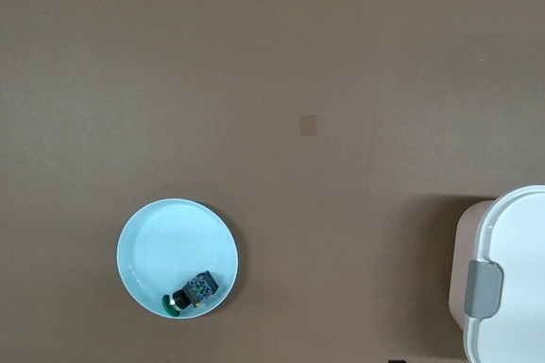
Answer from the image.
Edge to edge, the blue plate spans 18.8 centimetres.
The camera's distance to the blue plate comes out to 56.2 centimetres.
The depth of the green cap is 54.3 centimetres.
